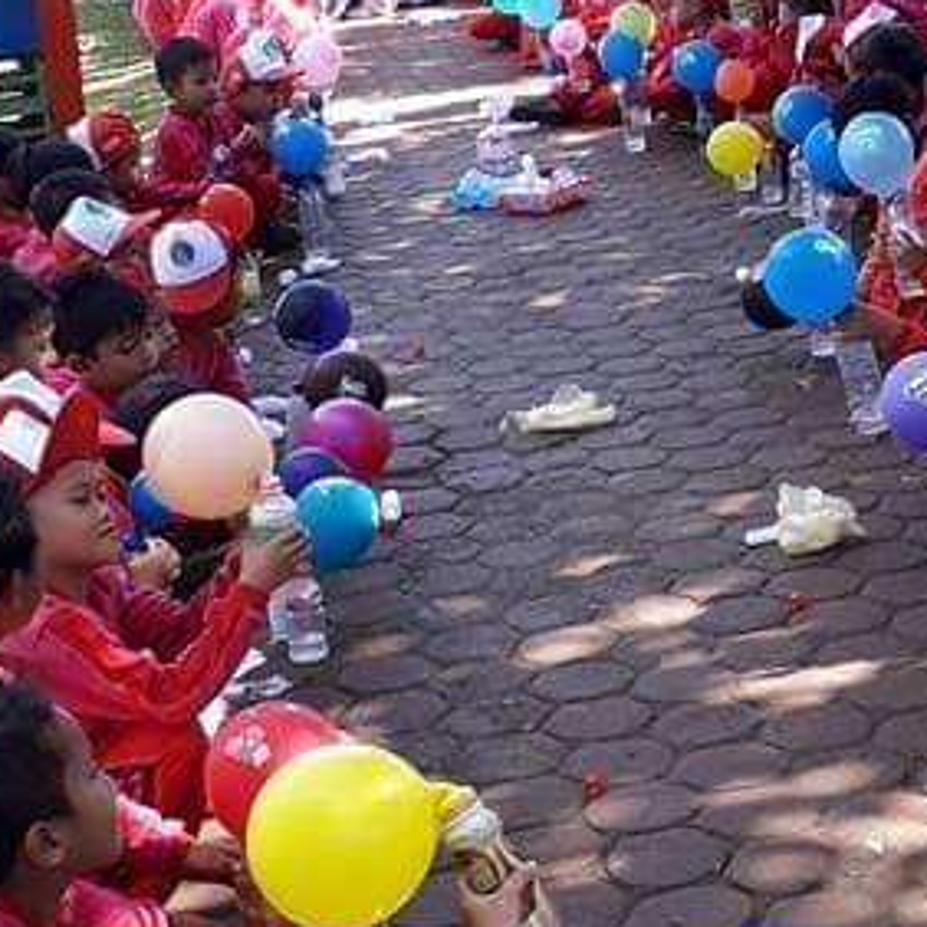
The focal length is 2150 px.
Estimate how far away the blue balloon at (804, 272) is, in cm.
585.9
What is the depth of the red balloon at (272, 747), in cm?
339.6
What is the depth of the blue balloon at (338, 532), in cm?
533.6
